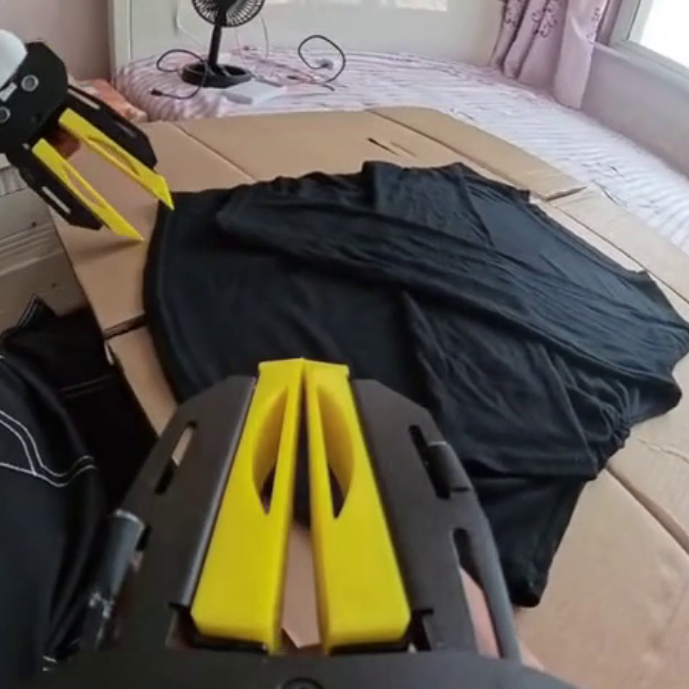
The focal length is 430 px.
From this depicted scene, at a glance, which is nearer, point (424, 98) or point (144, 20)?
point (144, 20)

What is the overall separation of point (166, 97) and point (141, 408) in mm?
1076

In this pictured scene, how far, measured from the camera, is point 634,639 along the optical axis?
0.797 ft

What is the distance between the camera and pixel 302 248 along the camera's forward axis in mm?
491

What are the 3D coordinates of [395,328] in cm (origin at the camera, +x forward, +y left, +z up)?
(43.4, -5.2, 1.7)

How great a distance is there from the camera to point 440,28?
81.22 inches

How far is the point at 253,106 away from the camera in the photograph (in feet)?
3.372

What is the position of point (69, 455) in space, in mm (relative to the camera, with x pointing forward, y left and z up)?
(303, 227, -91)

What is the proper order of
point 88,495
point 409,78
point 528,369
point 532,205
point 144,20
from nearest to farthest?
1. point 88,495
2. point 528,369
3. point 532,205
4. point 144,20
5. point 409,78

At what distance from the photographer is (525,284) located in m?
0.542

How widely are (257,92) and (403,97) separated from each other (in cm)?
62.6

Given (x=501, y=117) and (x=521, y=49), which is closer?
(x=501, y=117)

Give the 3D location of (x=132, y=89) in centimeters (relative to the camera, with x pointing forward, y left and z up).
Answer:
(111.2, 64.4, 81.0)

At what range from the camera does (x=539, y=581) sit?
268mm

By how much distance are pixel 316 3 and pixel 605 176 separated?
4.529ft

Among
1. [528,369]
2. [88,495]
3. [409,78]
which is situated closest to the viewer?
[88,495]

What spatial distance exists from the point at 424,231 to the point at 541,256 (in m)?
0.208

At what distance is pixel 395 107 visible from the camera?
1.228 metres

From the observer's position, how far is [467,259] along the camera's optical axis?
55.1 centimetres

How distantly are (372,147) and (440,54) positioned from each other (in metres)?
1.887

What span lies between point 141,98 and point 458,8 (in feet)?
6.615

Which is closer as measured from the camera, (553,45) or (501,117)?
(501,117)

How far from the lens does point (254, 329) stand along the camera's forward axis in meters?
0.405
